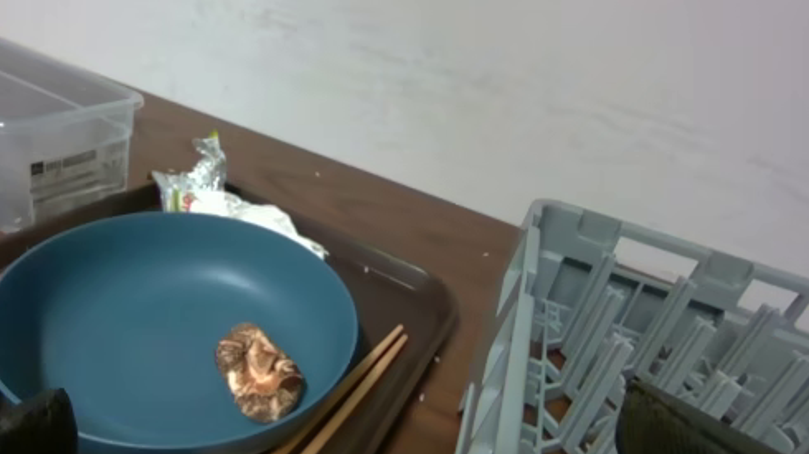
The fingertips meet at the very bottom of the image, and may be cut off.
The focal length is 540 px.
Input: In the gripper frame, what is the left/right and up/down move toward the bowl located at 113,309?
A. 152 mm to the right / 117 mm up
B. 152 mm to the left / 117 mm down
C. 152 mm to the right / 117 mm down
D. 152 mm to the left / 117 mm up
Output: B
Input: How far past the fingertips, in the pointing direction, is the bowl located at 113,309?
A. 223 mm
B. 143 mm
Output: A
